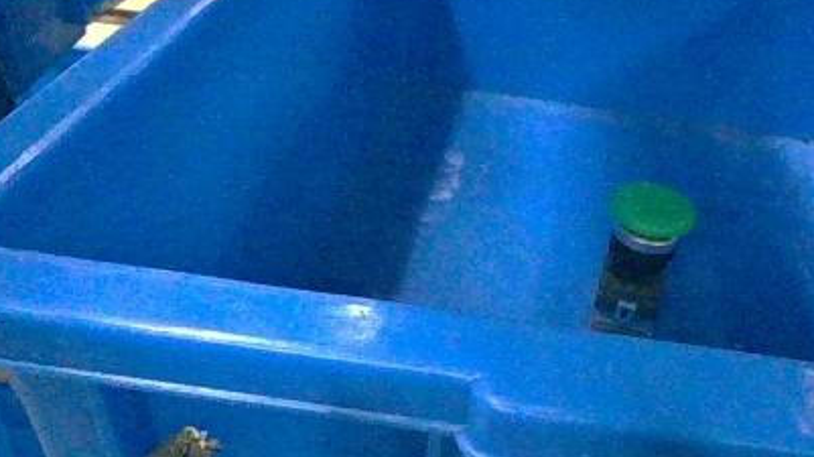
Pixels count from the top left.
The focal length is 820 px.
Width across the green-capped button, please. -> It's about 3.8 centimetres across.
Tell me the distance between the camera and the green-capped button. -> Roughly 35.9 centimetres from the viewpoint.
